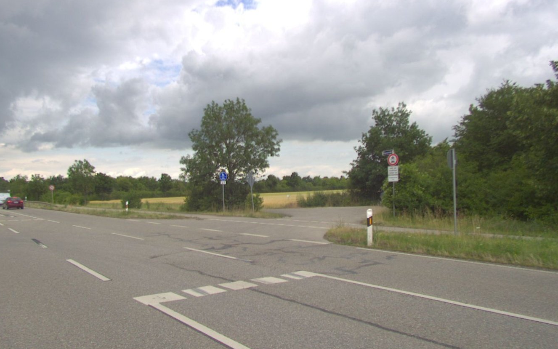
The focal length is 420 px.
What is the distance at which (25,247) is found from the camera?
469 inches

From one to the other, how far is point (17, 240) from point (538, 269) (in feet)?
49.4

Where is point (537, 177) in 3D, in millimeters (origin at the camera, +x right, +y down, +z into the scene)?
(9627, 148, 16808)

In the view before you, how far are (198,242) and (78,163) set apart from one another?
172 feet

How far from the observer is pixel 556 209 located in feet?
57.3

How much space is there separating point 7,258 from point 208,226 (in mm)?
10613

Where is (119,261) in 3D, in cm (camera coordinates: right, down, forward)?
(-361, 189, 910)

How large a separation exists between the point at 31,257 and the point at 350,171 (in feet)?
119

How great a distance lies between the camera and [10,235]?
51.9 feet

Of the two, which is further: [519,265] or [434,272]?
[519,265]

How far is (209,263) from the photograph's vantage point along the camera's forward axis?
8.95 m

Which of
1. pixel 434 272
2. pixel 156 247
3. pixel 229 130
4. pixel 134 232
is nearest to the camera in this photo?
pixel 434 272

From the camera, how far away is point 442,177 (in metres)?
23.1

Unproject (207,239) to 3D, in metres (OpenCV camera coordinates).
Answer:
(-2.38, 2.10, 13.70)

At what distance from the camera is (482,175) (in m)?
25.2

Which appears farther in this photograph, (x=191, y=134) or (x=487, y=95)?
(x=191, y=134)

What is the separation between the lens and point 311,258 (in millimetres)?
9674

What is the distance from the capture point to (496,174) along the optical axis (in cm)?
2180

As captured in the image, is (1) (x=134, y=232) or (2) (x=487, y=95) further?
(2) (x=487, y=95)

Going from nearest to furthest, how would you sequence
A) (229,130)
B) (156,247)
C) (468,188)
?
(156,247) < (468,188) < (229,130)

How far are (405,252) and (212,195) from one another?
80.0 feet

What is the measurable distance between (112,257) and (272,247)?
14.0ft

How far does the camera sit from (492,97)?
25.4m
